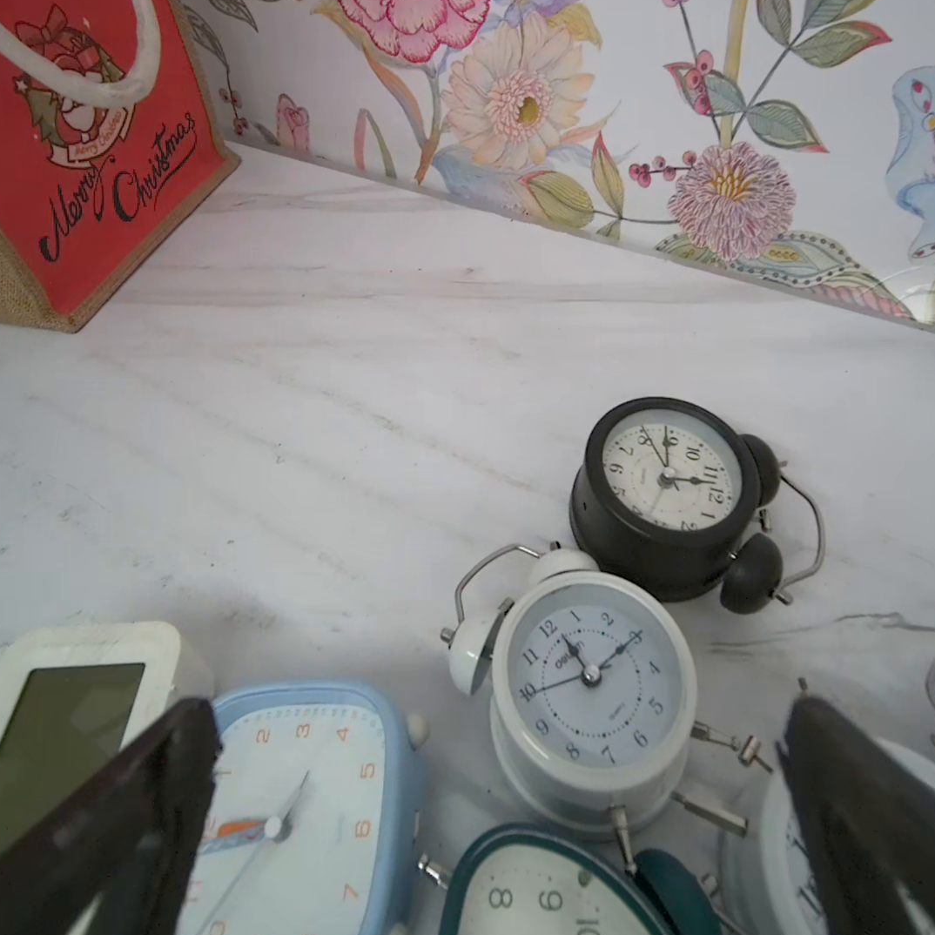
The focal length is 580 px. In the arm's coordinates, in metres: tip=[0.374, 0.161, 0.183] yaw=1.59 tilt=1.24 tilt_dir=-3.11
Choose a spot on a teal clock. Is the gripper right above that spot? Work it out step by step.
Teal clock: at (540, 898)
Going straight down, the gripper lands at: (509, 875)
Gap right in the image: about 0.010 m
Gap up in the image: about -0.004 m
Image right, in the arm's axes = (cos(yaw), sin(yaw)) = (cos(1.59), sin(1.59)) = (-0.019, 1.000)
Image up, in the arm's axes = (-sin(yaw), cos(yaw)) = (-1.000, -0.019)
Move = gap right * image right + gap up * image up = 0.010 * (-0.019, 1.000) + (-0.004) * (-1.000, -0.019) = (0.004, 0.010) m
Goal = tip + move = (0.374, 0.161) + (0.004, 0.010) = (0.378, 0.171) m
Length of the move = sqrt(0.004^2 + 0.010^2) = 0.011 m
Lined up (within 0.02 m)? 0.011 < 0.02, so yes
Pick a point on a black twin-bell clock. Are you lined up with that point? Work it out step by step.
Black twin-bell clock: at (666, 493)
Going straight down, the gripper lands at: (509, 875)
Gap right in the image: about 0.074 m
Gap up in the image: about 0.136 m
Image right, in the arm's axes = (cos(yaw), sin(yaw)) = (cos(1.59), sin(1.59)) = (-0.019, 1.000)
Image up, in the arm's axes = (-sin(yaw), cos(yaw)) = (-1.000, -0.019)
Move = gap right * image right + gap up * image up = 0.074 * (-0.019, 1.000) + 0.136 * (-1.000, -0.019) = (-0.137, 0.071) m
Goal = tip + move = (0.374, 0.161) + (-0.137, 0.071) = (0.237, 0.232) m
Length of the move = sqrt((-0.137)^2 + 0.071^2) = 0.154 m
Lined up (within 0.02 m)? 0.154 >= 0.02, so no
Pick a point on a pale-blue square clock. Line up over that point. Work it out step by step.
Pale-blue square clock: at (305, 797)
Going straight down, the gripper lands at: (509, 875)
Gap right in the image: about -0.074 m
Gap up in the image: about 0.022 m
Image right, in the arm's axes = (cos(yaw), sin(yaw)) = (cos(1.59), sin(1.59)) = (-0.019, 1.000)
Image up, in the arm's axes = (-sin(yaw), cos(yaw)) = (-1.000, -0.019)
Move = gap right * image right + gap up * image up = -0.074 * (-0.019, 1.000) + 0.022 * (-1.000, -0.019) = (-0.021, -0.074) m
Goal = tip + move = (0.374, 0.161) + (-0.021, -0.074) = (0.353, 0.087) m
Length of the move = sqrt((-0.021)^2 + (-0.074)^2) = 0.077 m
Lined up to begin with (within 0.02 m)? 0.077 >= 0.02, so no
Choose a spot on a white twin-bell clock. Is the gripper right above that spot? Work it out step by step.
White twin-bell clock: at (588, 689)
Going straight down, the gripper lands at: (509, 875)
Gap right in the image: about 0.030 m
Gap up in the image: about 0.053 m
Image right, in the arm's axes = (cos(yaw), sin(yaw)) = (cos(1.59), sin(1.59)) = (-0.019, 1.000)
Image up, in the arm's axes = (-sin(yaw), cos(yaw)) = (-1.000, -0.019)
Move = gap right * image right + gap up * image up = 0.030 * (-0.019, 1.000) + 0.053 * (-1.000, -0.019) = (-0.054, 0.029) m
Goal = tip + move = (0.374, 0.161) + (-0.054, 0.029) = (0.320, 0.190) m
Length of the move = sqrt((-0.054)^2 + 0.029^2) = 0.061 m
Lined up (within 0.02 m)? 0.061 >= 0.02, so no
